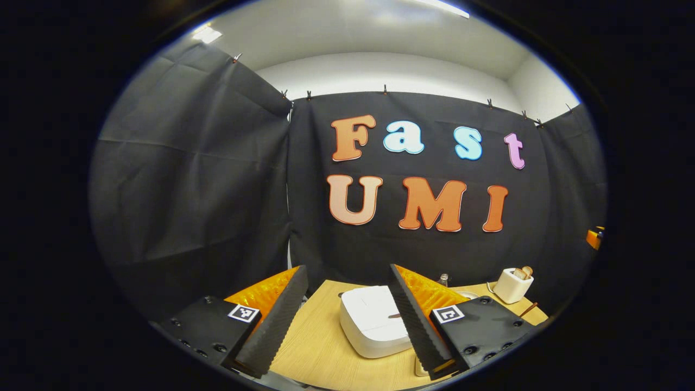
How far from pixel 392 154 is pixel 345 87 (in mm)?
644

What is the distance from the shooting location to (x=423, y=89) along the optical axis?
2.789 ft

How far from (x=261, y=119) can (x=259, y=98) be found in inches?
5.97

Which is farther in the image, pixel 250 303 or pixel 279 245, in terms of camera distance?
pixel 279 245

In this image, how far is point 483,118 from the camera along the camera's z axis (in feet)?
2.369

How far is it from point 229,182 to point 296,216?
0.486 metres

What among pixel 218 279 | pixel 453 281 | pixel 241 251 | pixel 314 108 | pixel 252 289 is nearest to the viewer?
pixel 252 289

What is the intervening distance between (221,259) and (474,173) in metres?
1.302

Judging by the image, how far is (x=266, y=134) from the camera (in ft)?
2.721

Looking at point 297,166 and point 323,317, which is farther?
point 297,166

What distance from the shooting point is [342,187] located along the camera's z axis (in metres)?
0.921

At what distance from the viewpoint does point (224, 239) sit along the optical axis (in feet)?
1.870

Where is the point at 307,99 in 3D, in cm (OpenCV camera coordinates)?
(-28.7, -76.0, 99.1)

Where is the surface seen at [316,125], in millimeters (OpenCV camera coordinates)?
(-201, -503, 969)

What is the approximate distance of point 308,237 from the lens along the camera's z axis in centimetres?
100.0

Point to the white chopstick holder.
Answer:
[510,285]

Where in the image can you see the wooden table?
[320, 347]

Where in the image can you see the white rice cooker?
[372,320]

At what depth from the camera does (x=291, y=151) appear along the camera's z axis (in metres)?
1.007

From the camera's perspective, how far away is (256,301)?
3.00 inches
